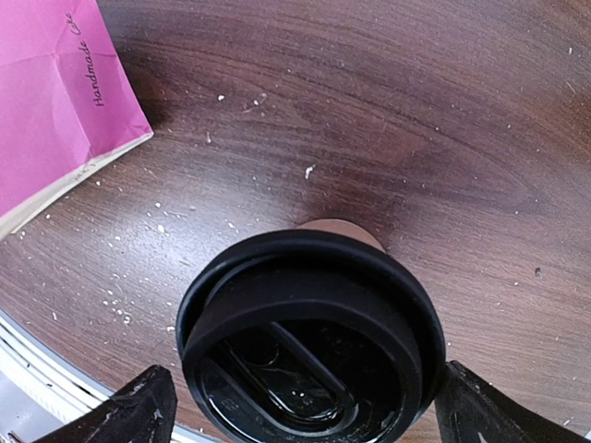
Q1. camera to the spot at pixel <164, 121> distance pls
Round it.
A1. 18 cm

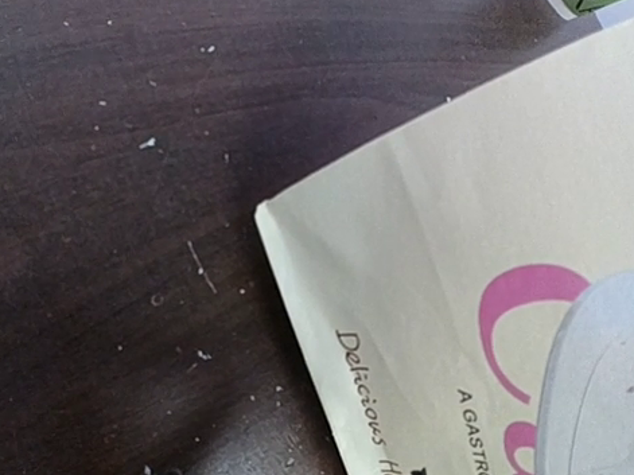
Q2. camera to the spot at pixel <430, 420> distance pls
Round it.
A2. 10 cm

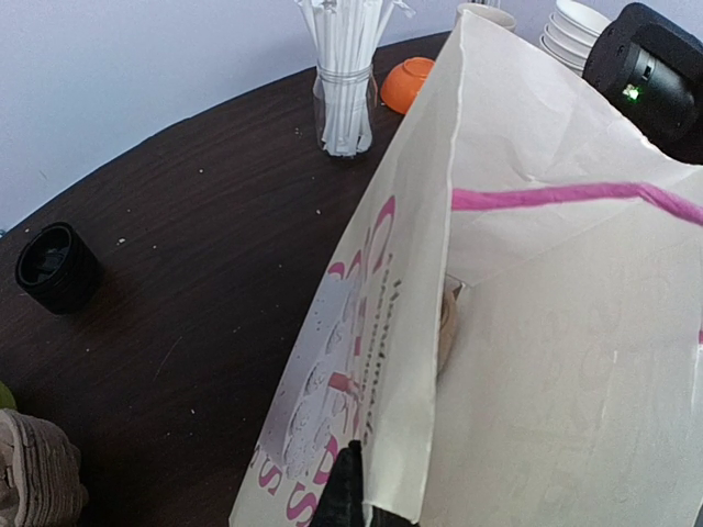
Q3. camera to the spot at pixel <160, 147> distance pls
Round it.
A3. 47 cm

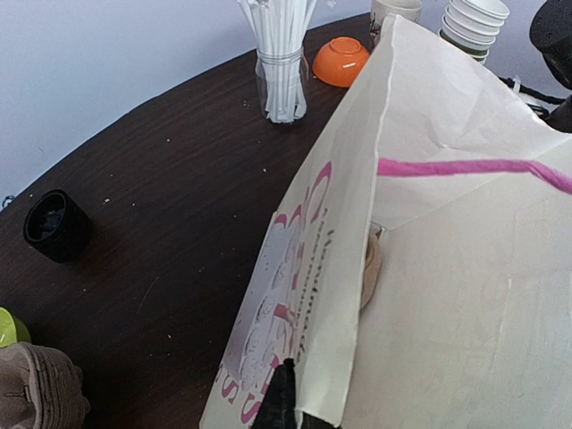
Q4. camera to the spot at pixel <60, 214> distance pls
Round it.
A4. 34 cm

